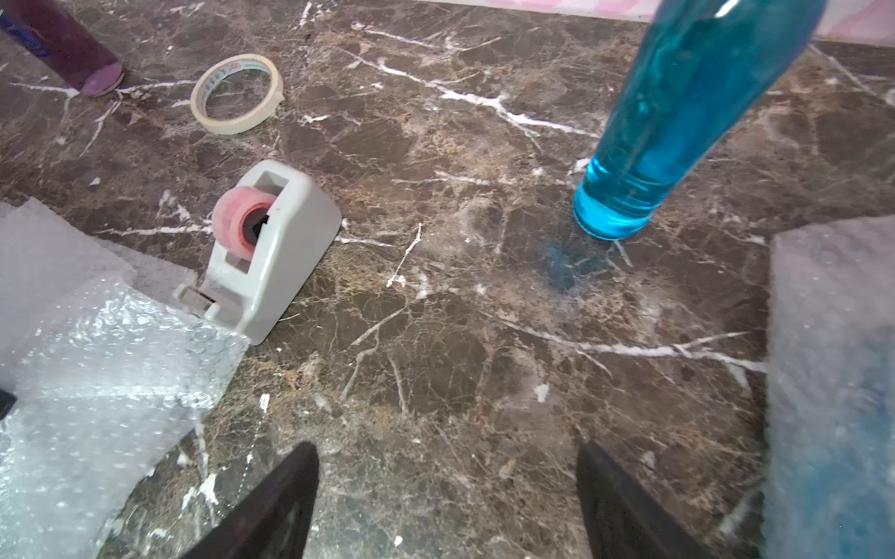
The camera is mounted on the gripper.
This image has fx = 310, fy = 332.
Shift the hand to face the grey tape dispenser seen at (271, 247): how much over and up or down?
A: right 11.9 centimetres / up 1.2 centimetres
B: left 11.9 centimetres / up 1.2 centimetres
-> B: left 11.9 centimetres / up 1.2 centimetres
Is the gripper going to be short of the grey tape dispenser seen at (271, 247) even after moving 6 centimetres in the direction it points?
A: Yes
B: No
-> A: Yes
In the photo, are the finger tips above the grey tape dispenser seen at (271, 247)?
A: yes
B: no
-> B: no
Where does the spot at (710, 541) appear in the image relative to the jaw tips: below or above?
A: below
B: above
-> A: below
